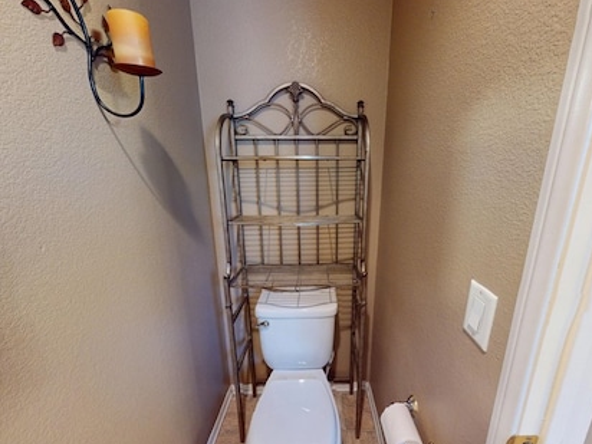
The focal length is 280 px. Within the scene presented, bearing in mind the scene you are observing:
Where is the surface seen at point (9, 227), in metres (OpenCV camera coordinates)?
(-0.50, 0.01, 0.56)

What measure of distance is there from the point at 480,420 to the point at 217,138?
120cm

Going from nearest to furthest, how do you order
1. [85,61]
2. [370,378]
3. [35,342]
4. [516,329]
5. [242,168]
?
[516,329]
[35,342]
[85,61]
[242,168]
[370,378]

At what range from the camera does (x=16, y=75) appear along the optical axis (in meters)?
0.58

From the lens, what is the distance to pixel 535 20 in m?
0.40

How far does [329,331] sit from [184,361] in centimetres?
65

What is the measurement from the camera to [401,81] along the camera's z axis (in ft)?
3.50

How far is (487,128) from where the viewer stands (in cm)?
51

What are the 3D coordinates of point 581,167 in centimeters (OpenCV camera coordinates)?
(35, -7, 31)

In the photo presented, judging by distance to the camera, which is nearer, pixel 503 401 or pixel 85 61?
pixel 503 401

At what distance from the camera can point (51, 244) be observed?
0.65 meters

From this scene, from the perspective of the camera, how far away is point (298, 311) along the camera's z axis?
135 cm

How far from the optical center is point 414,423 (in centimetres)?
81

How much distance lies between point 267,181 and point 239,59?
0.55 m

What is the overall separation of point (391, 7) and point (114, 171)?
1.25 meters

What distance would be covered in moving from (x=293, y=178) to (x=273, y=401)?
3.32ft

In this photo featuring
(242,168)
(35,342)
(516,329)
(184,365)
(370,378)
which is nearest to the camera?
(516,329)

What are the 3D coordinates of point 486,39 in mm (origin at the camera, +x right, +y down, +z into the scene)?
(374, -353, 522)

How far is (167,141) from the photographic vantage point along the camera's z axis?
110cm

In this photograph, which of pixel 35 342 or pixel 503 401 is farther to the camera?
pixel 35 342

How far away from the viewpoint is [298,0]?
3.99 ft

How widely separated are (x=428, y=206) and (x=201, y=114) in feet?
3.61
